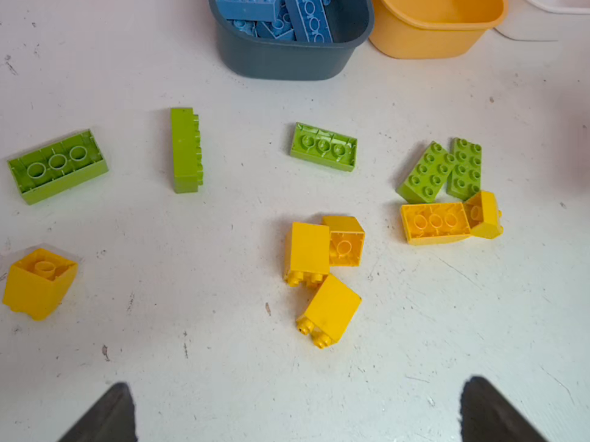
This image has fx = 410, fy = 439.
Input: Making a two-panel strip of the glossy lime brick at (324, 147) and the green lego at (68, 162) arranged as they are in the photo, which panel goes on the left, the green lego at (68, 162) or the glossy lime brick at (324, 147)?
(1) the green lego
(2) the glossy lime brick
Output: 1
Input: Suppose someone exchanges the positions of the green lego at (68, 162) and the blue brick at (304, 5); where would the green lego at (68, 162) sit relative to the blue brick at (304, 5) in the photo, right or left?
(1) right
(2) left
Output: 1
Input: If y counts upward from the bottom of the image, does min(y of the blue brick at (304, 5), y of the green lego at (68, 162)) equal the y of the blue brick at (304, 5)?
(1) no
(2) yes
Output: 1
